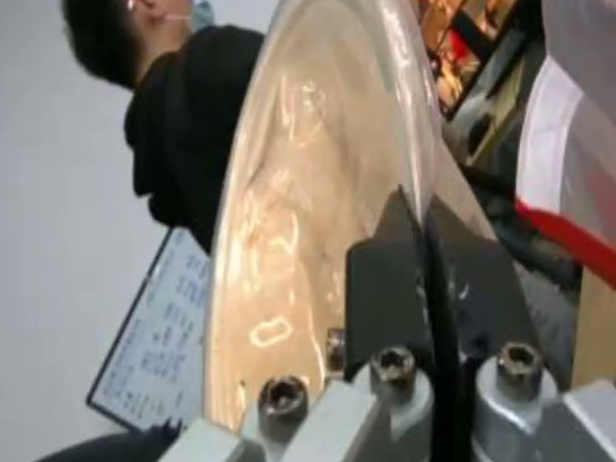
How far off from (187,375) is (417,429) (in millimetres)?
2483

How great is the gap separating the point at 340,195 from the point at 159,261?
101.26 inches

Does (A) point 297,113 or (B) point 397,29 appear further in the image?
(A) point 297,113

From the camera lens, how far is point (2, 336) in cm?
253.2

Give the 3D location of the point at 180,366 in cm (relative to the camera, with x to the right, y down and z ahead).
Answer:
(-55.2, 44.6, 248.6)

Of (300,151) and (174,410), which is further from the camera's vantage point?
(174,410)

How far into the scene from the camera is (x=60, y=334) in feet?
8.368

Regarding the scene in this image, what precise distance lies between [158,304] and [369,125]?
251.6 centimetres

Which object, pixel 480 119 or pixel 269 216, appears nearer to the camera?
pixel 269 216

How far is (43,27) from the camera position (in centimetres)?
311.8

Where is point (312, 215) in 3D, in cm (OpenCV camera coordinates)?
(0.2, -0.4, 20.9)

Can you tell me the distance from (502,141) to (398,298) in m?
1.549

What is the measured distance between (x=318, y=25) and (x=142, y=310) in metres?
2.489

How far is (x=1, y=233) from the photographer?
2702mm

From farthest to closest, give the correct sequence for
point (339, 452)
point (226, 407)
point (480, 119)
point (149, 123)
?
point (480, 119) > point (149, 123) > point (226, 407) > point (339, 452)

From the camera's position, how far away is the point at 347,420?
82 mm

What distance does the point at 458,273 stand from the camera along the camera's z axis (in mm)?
114

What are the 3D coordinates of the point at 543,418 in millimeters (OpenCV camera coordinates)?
(38, 23, 86)

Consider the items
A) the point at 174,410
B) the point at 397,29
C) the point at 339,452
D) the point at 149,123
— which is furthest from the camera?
the point at 174,410

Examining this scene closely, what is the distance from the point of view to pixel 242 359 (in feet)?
0.692

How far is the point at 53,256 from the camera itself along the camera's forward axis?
8.777ft

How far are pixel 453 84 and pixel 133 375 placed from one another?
1603 millimetres

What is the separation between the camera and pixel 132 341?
8.127 feet
